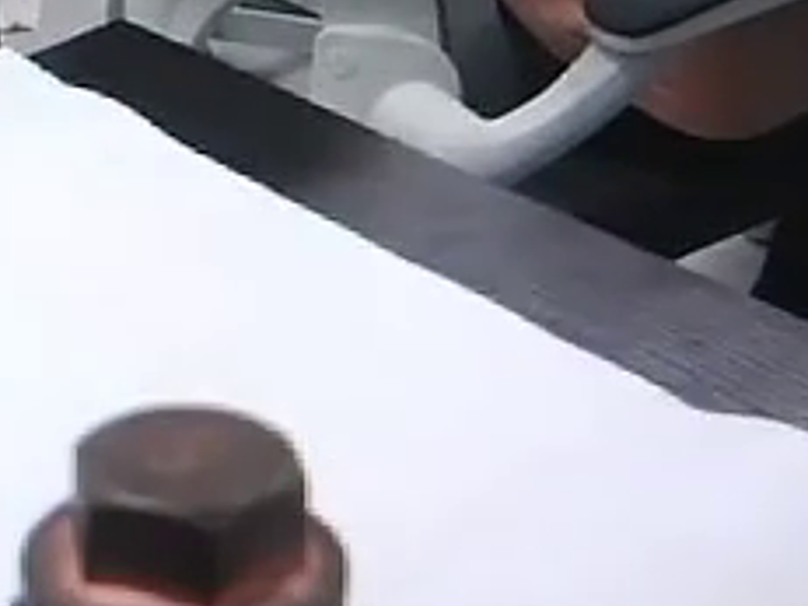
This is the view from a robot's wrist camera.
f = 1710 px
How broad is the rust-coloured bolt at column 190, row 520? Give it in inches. About 0.6in across.
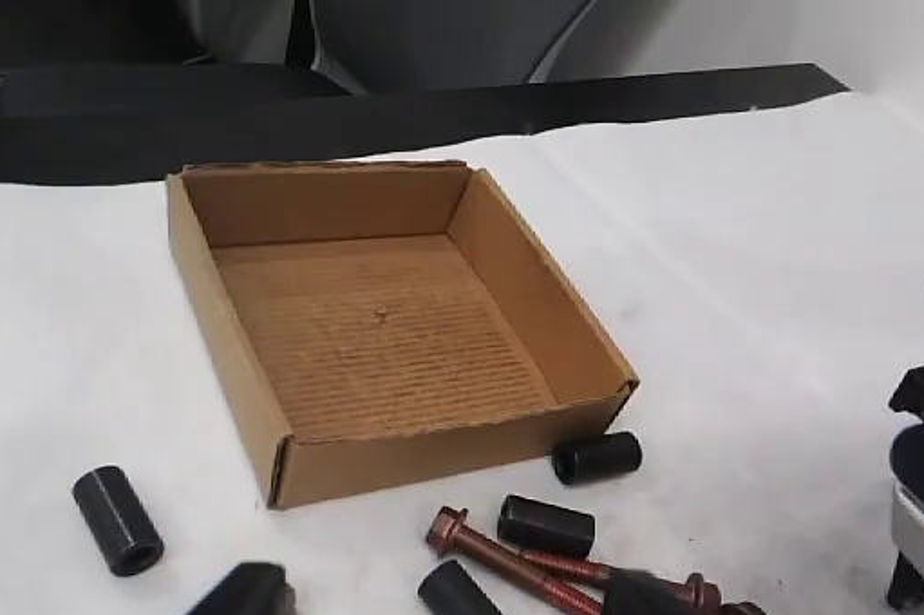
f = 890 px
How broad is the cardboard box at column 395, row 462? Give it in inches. About 6.3in across.
